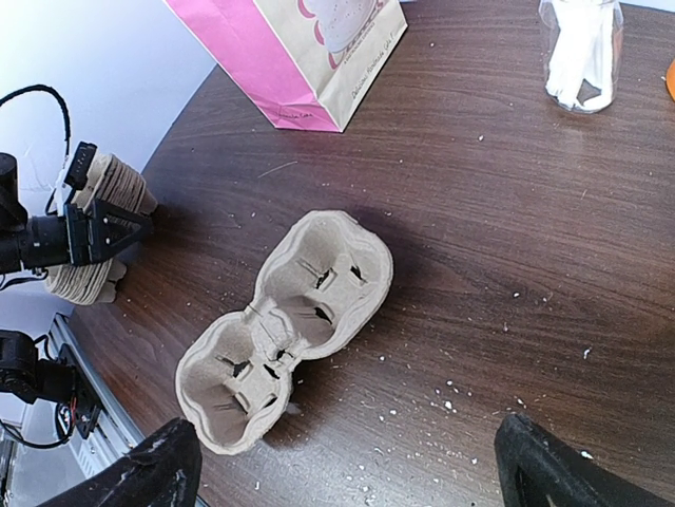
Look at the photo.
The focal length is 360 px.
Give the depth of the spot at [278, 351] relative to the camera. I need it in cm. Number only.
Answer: 25.2
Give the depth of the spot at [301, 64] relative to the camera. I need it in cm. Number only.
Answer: 30.5
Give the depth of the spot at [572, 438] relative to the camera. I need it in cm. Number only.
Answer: 17.6
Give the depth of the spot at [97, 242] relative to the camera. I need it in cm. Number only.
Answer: 30.5
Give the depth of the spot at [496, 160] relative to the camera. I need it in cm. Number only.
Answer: 28.7
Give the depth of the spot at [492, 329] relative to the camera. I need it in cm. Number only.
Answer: 23.3
